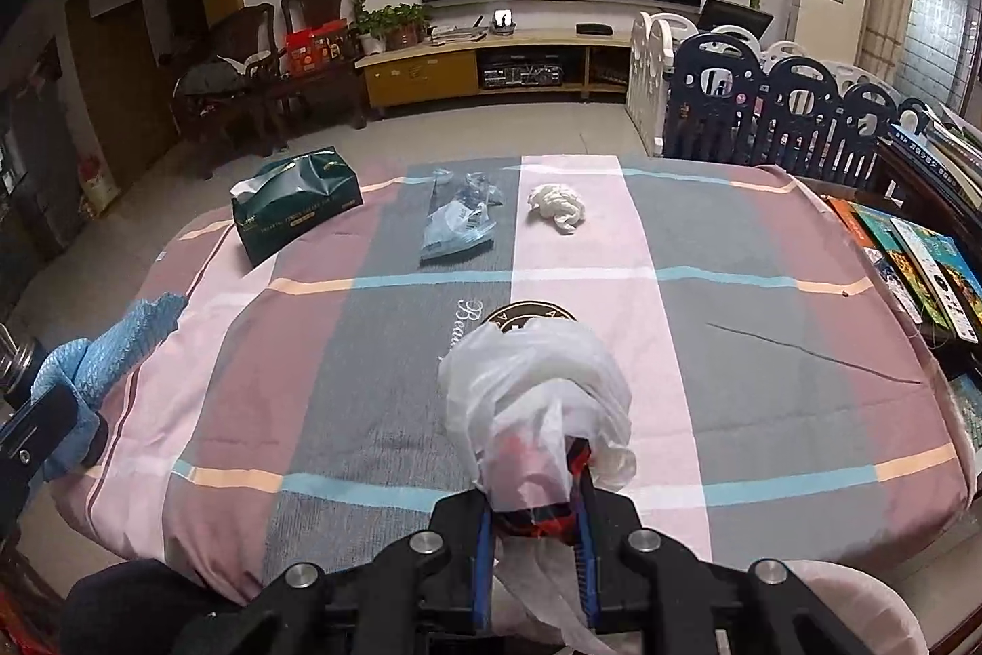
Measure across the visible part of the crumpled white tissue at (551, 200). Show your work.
Actual size: about 6.2 cm
Opposite edges: (534, 188), (583, 222)
Size in pixels = sqrt((583 - 534)^2 + (222 - 188)^2) = 60 px
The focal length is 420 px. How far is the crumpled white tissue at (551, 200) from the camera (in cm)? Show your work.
Depth = focal length * actual size / size in pixels = 420 * 6.2 / 60 = 43.4 cm
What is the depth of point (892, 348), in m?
0.30
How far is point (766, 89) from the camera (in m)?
1.14
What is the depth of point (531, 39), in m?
1.71
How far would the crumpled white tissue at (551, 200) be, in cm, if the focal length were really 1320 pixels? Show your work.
Depth = focal length * actual size / size in pixels = 1320 * 6.2 / 60 = 136.4 cm
